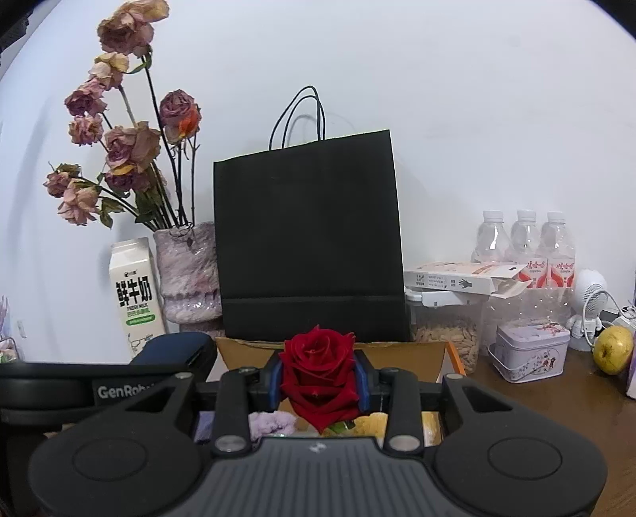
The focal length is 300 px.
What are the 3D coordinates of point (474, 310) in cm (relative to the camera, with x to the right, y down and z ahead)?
(20.3, 3.1, 34.8)

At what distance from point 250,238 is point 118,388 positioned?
30.8 cm

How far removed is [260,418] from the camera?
248mm

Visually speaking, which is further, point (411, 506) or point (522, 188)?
point (522, 188)

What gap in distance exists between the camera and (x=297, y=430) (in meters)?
0.259

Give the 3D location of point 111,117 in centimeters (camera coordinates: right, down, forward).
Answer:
(-52.5, -42.8, 51.3)

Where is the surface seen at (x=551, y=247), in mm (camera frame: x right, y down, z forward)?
(376, -65, 366)

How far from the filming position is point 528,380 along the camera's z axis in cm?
31.2

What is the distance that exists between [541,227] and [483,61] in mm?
309

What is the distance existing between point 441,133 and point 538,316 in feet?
1.082

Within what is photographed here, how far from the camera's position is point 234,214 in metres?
0.386

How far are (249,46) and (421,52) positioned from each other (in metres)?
0.322

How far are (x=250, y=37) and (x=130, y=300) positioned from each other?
534 mm

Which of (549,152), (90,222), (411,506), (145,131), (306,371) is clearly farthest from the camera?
(90,222)

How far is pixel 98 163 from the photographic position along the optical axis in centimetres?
55.0

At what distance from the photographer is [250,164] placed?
1.212 ft

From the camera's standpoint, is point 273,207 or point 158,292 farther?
point 158,292

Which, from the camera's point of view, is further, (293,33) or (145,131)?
(293,33)

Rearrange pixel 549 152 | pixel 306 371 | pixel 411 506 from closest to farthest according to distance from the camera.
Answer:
pixel 411 506 < pixel 306 371 < pixel 549 152

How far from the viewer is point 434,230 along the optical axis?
436 mm

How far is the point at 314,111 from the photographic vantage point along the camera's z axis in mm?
433

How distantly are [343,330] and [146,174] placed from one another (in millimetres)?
343

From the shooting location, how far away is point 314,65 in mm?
409
